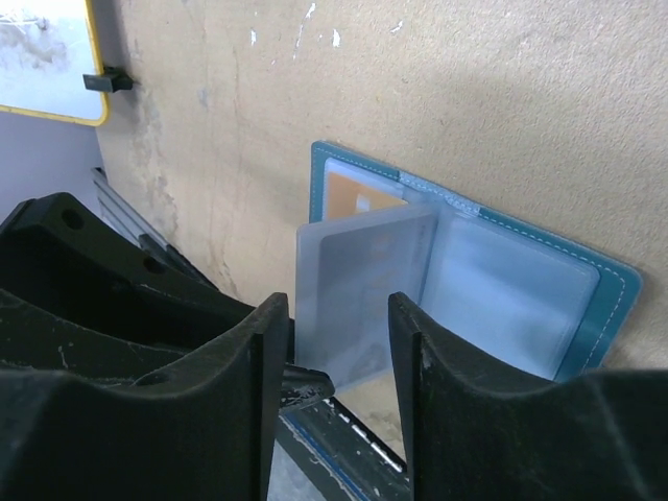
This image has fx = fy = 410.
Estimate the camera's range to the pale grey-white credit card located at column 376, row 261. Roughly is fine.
6in
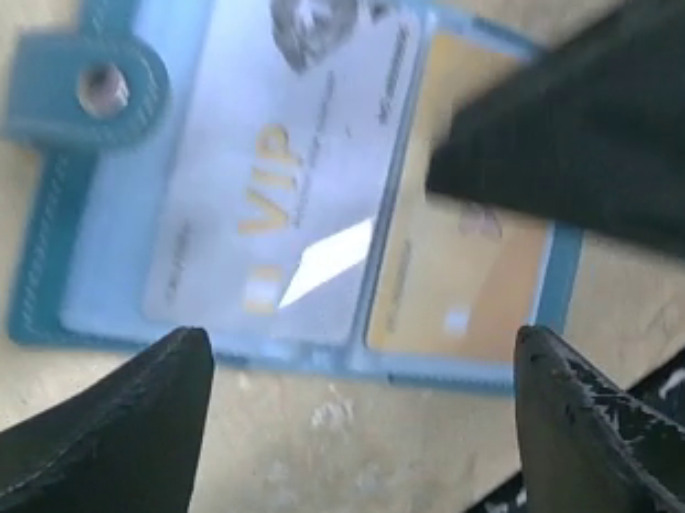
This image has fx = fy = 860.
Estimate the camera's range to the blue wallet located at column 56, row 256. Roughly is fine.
7in
